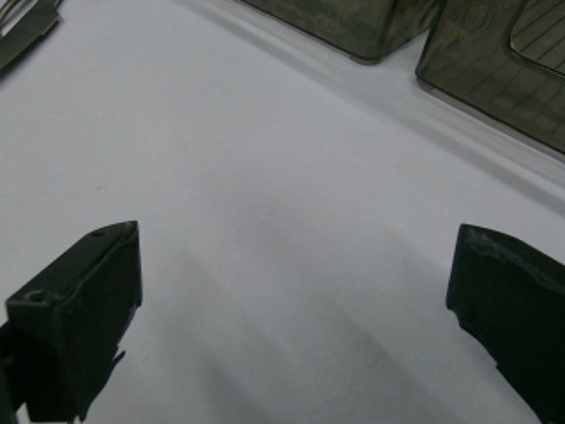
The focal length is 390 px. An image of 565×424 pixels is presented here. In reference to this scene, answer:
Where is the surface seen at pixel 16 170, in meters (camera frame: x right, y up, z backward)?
(-0.116, 0.018, -0.158)

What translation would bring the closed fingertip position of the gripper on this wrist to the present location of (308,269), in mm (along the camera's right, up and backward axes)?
(8, -14, -23)

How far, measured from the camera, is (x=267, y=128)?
0.181m

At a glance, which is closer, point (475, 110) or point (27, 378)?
point (27, 378)

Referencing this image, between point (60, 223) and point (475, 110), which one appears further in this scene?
point (475, 110)

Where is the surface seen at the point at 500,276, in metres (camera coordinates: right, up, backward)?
(0.043, -0.013, -0.080)

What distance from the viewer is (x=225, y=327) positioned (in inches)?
4.77

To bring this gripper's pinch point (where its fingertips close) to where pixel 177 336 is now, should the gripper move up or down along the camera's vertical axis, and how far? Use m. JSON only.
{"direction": "down", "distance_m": 0.033}

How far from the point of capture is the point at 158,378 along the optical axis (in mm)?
110

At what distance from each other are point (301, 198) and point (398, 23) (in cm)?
12.1

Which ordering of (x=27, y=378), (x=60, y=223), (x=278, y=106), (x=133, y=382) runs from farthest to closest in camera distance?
(x=278, y=106) → (x=60, y=223) → (x=133, y=382) → (x=27, y=378)

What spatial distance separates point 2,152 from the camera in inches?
6.48

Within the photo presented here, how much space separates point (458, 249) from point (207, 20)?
21.8cm

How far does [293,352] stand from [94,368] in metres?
0.065

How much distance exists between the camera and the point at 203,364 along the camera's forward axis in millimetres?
114

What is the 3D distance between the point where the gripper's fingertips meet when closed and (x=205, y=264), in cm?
3.8

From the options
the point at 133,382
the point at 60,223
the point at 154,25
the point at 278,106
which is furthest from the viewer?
the point at 154,25

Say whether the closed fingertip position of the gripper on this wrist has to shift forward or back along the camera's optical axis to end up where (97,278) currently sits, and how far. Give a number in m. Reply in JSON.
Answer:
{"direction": "back", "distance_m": 0.046}

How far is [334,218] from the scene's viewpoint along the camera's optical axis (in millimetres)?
150

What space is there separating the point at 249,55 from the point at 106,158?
10.3 cm

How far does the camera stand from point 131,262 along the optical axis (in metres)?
0.082

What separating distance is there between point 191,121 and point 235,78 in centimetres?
4.0

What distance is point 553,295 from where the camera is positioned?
6.7 cm

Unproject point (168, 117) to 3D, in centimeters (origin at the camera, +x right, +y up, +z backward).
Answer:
(-5.6, 4.6, -18.3)

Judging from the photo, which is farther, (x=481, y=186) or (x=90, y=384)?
(x=481, y=186)

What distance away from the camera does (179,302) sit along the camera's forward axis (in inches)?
4.94
